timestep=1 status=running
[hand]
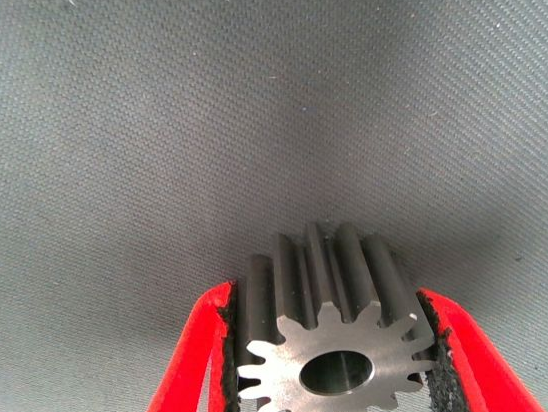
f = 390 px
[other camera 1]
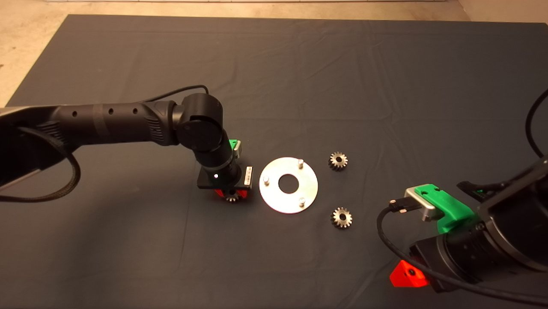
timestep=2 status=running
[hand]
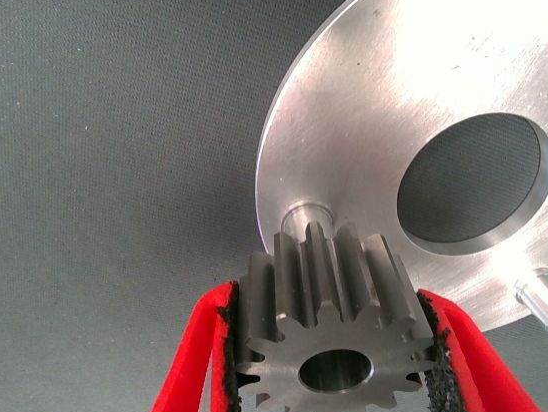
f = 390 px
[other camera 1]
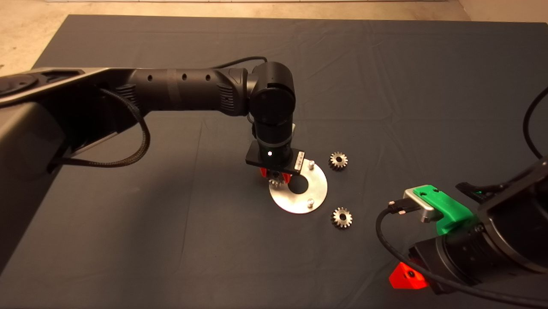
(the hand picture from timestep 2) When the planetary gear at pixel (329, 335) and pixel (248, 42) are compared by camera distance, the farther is pixel (248, 42).
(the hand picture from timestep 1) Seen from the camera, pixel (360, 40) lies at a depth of 6.7 cm.
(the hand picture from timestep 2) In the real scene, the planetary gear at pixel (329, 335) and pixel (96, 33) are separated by 8.8 cm, point to point.
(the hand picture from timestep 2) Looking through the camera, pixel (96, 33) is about 9.5 cm away.
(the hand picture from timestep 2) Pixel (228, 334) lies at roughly 7.7 cm from the camera.
